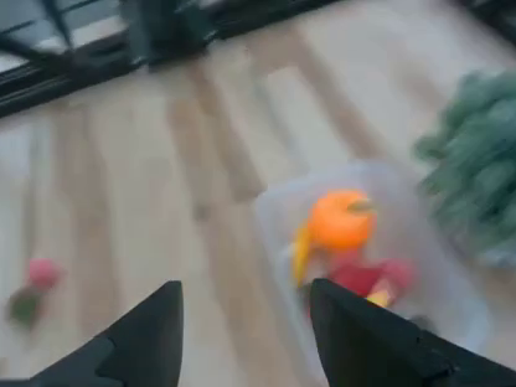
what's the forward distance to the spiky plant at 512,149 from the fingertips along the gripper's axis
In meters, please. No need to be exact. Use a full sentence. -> Along the tool axis, the spiky plant at 512,149 sits beyond the tool tip by 0.16 m.
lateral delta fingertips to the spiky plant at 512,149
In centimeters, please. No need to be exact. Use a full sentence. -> To be in line with the spiky plant at 512,149, the fingertips should slide 18 cm to the right.
